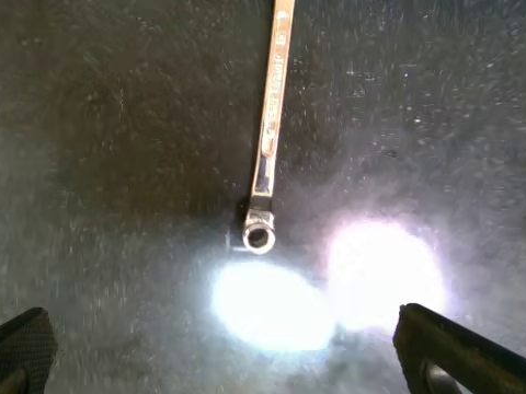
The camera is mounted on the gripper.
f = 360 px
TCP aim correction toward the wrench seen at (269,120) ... Right: 2.2 centimetres; up: 2.0 centimetres.
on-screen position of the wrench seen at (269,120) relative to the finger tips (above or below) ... Above.
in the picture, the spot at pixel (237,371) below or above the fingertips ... Below.
